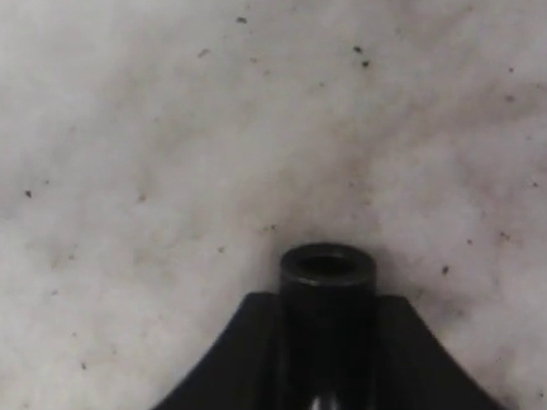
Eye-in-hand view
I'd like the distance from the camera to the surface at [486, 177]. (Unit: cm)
11.9 centimetres
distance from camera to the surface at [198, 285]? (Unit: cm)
13.1 centimetres
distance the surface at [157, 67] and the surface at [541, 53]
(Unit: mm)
71 millimetres
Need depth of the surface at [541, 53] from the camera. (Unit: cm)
11.1 centimetres
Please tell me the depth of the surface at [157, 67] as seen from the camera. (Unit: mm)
116 millimetres
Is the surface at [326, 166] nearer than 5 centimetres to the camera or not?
no
